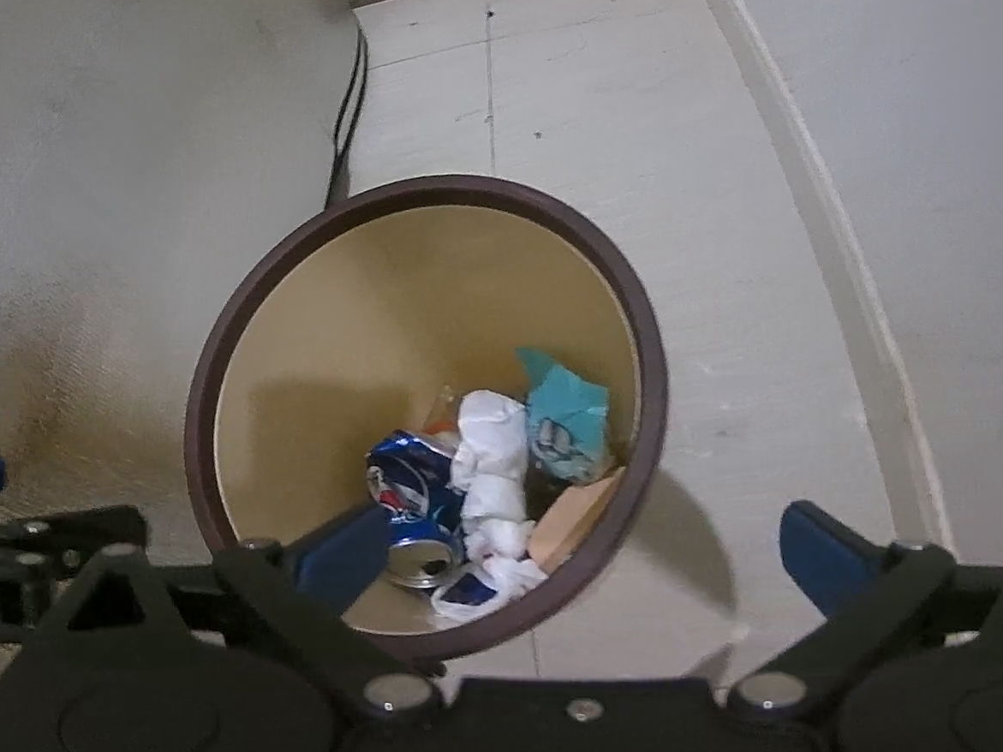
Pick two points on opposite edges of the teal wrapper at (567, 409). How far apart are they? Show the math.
Actual size ~ 8.2 cm
Edges: (562, 363), (576, 484)
Apparent size = sqrt((576 - 562)**2 + (484 - 363)**2) = 122 px
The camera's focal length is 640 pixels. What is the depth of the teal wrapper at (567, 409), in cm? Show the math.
Depth = focal length * actual size / apparent size = 640 * 8.2 / 122 = 43.0 cm
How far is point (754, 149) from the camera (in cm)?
65.4
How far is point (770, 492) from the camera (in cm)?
50.0
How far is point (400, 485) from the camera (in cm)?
43.2
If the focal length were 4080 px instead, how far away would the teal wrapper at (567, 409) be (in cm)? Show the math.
Depth = focal length * actual size / apparent size = 4080 * 8.2 / 122 = 274.2 cm
